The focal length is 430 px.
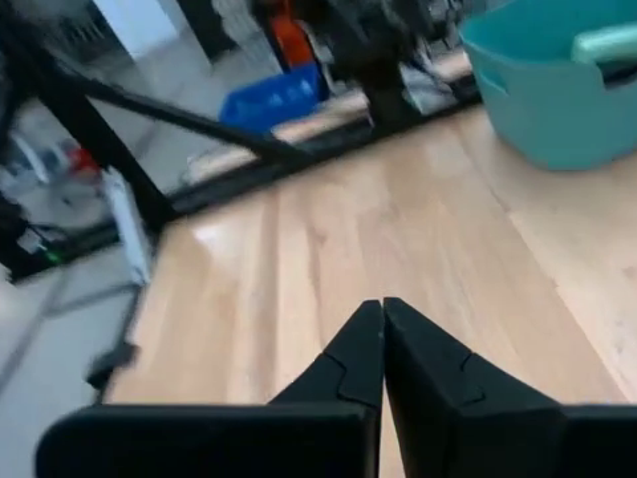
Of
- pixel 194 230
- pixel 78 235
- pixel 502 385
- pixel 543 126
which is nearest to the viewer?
pixel 502 385

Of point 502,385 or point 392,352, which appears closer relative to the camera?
point 502,385

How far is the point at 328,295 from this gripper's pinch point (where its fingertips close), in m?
0.30

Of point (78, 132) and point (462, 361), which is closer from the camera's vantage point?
point (462, 361)

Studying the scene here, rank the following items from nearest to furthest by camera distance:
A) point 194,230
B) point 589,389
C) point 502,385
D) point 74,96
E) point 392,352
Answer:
point 502,385
point 392,352
point 589,389
point 74,96
point 194,230

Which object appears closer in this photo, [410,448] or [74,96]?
[410,448]

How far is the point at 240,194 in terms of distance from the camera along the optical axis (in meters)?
0.62

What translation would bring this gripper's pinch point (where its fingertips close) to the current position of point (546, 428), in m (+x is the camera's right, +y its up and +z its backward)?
(0.004, 0.003, 0.073)

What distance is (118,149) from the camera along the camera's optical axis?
1.882 feet

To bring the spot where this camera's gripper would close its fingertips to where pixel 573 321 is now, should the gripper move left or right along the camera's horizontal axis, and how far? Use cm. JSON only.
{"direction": "right", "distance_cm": 16.5}

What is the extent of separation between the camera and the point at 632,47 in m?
0.43

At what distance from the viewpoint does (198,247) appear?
56.8cm

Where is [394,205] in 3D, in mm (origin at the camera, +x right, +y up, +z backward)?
(84, 37, -470)

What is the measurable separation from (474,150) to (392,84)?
0.14 m

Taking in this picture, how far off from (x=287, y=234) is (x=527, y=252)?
0.27m

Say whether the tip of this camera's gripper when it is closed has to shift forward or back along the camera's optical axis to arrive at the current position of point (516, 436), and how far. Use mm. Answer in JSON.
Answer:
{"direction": "back", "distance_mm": 68}

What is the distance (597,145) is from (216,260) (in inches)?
16.47

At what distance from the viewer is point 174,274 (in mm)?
545

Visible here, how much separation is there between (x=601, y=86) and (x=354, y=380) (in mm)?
365

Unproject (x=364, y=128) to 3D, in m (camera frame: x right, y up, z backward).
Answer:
(0.063, 0.150, -0.583)

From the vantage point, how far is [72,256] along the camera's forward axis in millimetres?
684

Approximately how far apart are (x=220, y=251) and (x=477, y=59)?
0.36 m

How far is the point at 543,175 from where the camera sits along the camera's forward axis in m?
0.41

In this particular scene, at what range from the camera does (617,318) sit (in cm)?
28.4

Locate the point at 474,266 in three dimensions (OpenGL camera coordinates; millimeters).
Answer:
(135, -24, -366)

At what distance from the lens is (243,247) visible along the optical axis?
0.53 m

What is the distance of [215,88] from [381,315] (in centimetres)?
377.8
